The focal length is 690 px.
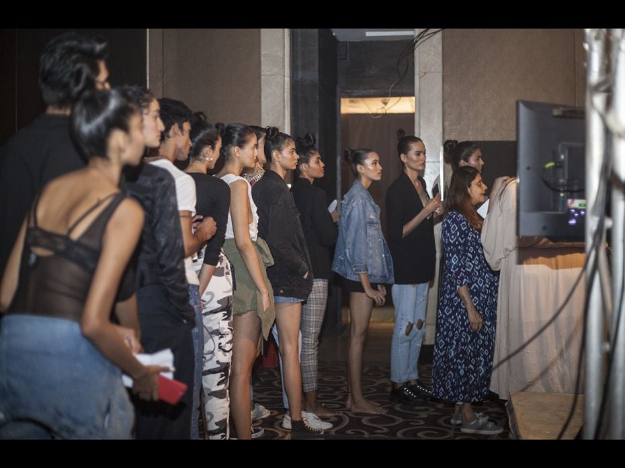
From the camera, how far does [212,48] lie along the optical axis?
21.3 ft

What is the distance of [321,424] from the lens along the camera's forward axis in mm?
4027

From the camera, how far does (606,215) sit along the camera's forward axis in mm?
2170

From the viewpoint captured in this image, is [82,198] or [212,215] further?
[212,215]

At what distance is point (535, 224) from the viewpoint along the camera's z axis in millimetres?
2434

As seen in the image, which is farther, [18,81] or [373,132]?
[373,132]

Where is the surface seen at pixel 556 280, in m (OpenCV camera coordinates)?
(1.43, 0.27, 4.04)

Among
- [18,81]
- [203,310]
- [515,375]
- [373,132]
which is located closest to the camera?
[203,310]

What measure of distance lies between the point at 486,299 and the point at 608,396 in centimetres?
205

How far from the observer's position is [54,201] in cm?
180

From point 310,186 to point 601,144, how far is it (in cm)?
236

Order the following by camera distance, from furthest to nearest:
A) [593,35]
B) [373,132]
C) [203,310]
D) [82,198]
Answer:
[373,132] → [203,310] → [593,35] → [82,198]

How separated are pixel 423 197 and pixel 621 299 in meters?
2.82

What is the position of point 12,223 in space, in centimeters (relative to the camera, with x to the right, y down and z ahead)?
(-91, -3, 209)

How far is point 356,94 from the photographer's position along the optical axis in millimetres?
7961

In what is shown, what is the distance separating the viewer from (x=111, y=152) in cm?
188

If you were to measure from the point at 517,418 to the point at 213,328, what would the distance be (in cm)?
133

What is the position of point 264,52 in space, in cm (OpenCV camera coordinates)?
(-45, -169, 643)

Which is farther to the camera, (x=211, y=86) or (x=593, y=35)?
(x=211, y=86)

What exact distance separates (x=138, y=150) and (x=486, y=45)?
502 centimetres

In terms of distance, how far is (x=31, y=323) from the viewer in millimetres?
1769

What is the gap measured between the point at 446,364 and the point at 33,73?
369 centimetres

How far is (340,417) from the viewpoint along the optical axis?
4.30m
